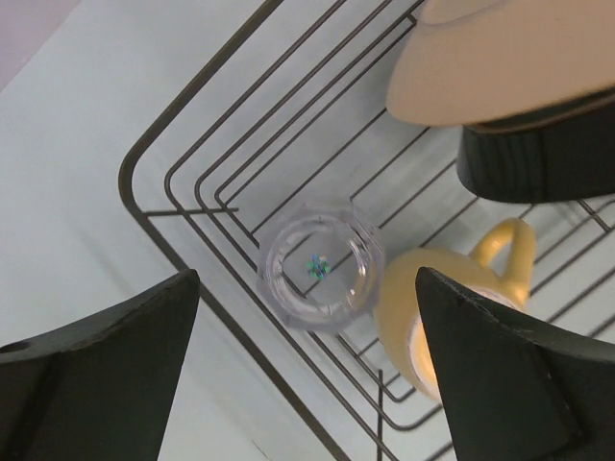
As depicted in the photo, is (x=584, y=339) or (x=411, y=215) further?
(x=411, y=215)

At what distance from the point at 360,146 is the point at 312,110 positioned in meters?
0.046

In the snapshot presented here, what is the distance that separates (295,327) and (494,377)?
0.394 feet

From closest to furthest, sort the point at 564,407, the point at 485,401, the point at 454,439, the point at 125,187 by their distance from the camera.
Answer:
1. the point at 564,407
2. the point at 485,401
3. the point at 454,439
4. the point at 125,187

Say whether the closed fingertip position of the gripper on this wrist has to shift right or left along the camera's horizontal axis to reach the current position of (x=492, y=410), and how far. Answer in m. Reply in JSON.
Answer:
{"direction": "right", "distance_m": 0.046}

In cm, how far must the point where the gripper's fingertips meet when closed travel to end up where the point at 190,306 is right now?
4.5

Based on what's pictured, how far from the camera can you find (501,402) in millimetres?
86

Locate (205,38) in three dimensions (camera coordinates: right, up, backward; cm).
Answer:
(-8.4, 15.3, -30.4)

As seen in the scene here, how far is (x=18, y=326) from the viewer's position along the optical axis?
33.8 cm

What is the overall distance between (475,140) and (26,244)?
36.8 cm

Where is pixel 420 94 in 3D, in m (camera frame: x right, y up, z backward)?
(0.052, 0.064, -0.178)

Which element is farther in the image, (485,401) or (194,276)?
(194,276)

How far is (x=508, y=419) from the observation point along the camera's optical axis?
0.083m

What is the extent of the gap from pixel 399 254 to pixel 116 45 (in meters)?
0.286

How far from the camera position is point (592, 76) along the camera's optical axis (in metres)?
0.118

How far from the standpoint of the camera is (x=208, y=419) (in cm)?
32.1

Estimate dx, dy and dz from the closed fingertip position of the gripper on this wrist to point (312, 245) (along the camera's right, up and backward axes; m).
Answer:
(0.003, 0.010, -0.042)

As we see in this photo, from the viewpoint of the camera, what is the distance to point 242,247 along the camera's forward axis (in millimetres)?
308

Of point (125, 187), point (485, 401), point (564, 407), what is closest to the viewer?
point (564, 407)

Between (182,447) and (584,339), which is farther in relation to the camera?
(182,447)

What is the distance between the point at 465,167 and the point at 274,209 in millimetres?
154

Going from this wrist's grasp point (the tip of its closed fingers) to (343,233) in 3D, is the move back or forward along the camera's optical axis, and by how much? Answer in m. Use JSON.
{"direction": "forward", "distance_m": 0.041}

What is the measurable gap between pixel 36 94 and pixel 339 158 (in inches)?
10.45

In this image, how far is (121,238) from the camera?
1.063 feet

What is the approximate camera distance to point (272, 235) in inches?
7.51

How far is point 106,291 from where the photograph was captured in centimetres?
32.8

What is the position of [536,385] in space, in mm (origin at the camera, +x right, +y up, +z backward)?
(44, -30, -72)
